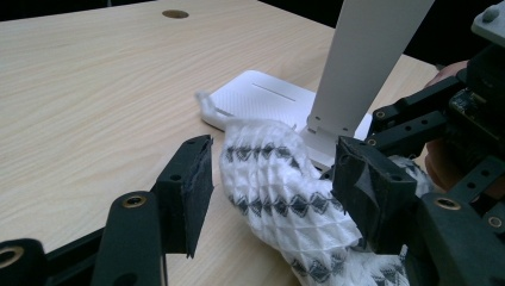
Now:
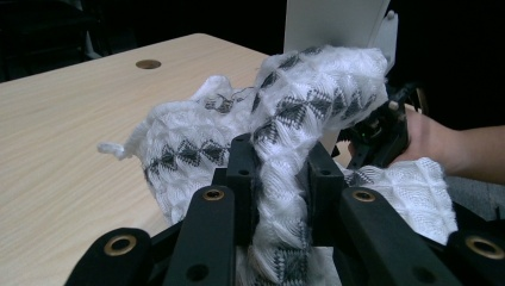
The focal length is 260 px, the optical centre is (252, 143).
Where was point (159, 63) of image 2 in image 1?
[186, 14]
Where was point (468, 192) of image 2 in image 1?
hidden
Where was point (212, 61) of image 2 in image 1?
[242, 16]
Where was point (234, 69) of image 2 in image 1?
[265, 26]
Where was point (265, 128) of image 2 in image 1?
moved
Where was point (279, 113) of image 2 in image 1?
moved
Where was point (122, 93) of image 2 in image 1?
[148, 37]
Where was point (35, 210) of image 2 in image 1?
[58, 135]
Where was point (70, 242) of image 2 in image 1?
[95, 169]
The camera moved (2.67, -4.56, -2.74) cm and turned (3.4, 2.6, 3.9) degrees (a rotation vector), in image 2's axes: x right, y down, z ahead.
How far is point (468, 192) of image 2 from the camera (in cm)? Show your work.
Same point in image 1: hidden, so can't triangulate
Estimated depth ~ 135.3 cm
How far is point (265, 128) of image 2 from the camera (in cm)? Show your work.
Same point in image 1: it moved, so can't triangulate
Estimated depth ~ 9.4 cm
